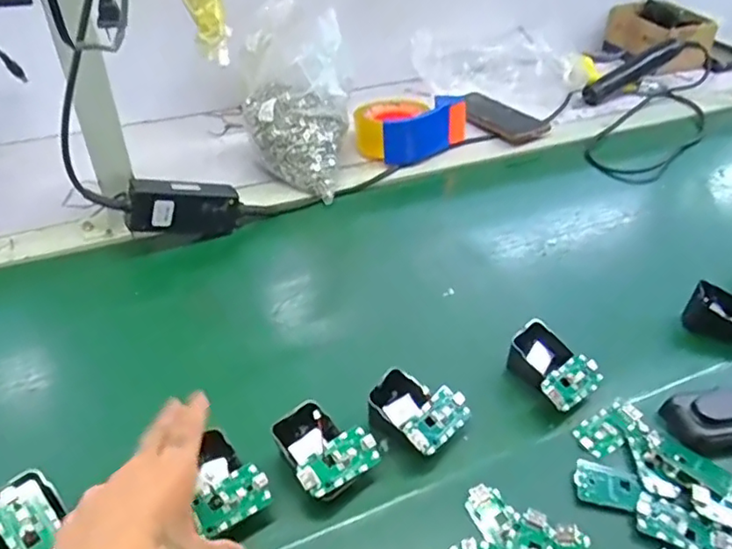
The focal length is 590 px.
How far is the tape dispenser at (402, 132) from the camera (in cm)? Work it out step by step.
Edges: (355, 134), (465, 128)
True span: about 15.4 cm
Apparent span = sqrt((465 - 355)^2 + (134 - 128)^2) = 110 px
Depth = focal length * true span / apparent span = 590 * 15.4 / 110 = 82.6 cm
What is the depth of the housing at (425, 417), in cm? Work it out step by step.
Edges: (385, 374), (453, 435)
True span: about 7.5 cm
Apparent span = sqrt((453 - 385)^2 + (435 - 374)^2) = 91 px
Depth = focal length * true span / apparent span = 590 * 7.5 / 91 = 48.6 cm
